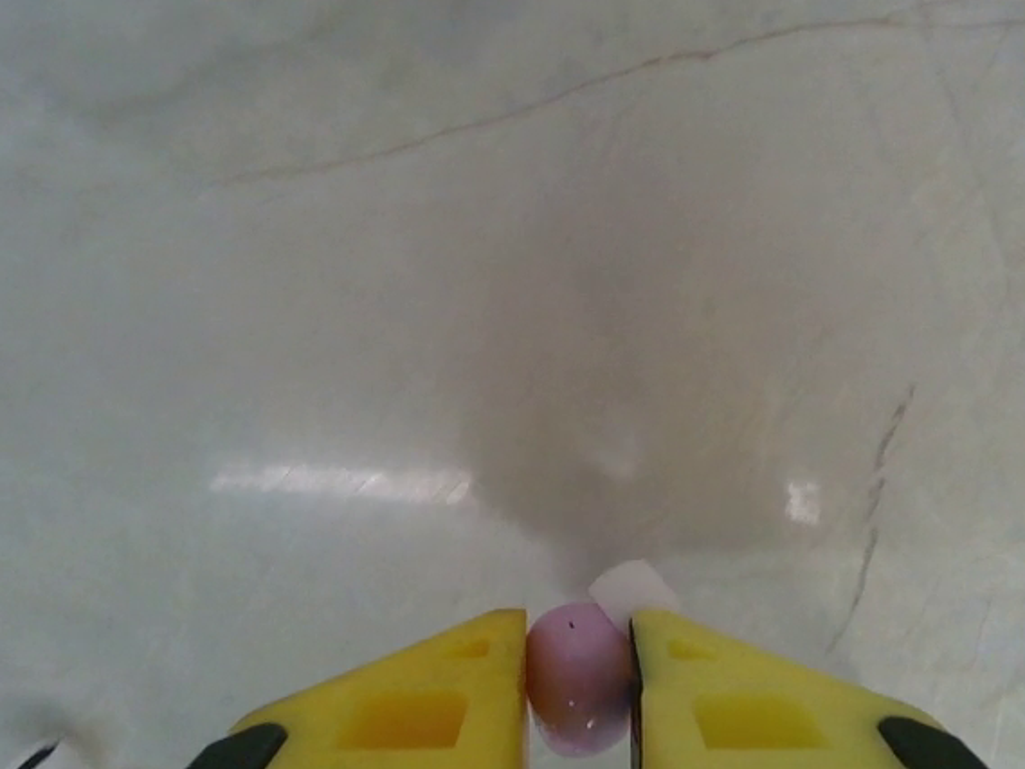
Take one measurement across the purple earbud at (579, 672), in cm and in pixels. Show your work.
Actual size ~ 1.8 cm
Edges: (579, 604), (579, 755)
Size in pixels = 755 - 604 = 151 px
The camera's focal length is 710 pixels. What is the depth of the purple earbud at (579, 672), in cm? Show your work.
Distance from the camera = focal length * actual size / size in pixels = 710 * 1.8 / 151 = 8.5 cm
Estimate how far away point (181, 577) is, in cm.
11.6
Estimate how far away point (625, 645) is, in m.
0.087
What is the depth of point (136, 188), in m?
0.089
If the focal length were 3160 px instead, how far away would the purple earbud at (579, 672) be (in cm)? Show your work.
Distance from the camera = focal length * actual size / size in pixels = 3160 * 1.8 / 151 = 37.7 cm
